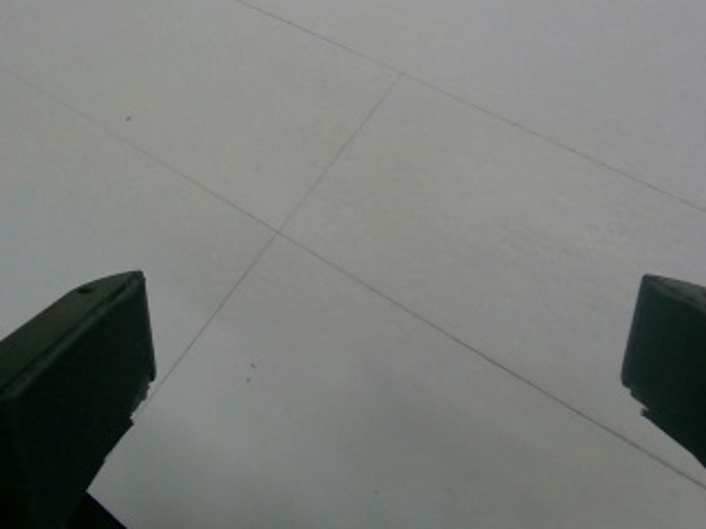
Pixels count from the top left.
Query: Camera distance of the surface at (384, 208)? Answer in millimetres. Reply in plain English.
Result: The surface at (384, 208) sits 189 mm from the camera.
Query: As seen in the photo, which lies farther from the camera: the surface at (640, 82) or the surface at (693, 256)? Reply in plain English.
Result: Of the surface at (640, 82) and the surface at (693, 256), the more remote from the camera is the surface at (640, 82).
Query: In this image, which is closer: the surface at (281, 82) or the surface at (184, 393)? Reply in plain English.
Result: In this photo, of the surface at (281, 82) and the surface at (184, 393), the one closer to the camera is the surface at (184, 393).
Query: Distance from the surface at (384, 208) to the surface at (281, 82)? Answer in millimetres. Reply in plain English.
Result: The distance of the surface at (281, 82) from the surface at (384, 208) is about 79 mm.
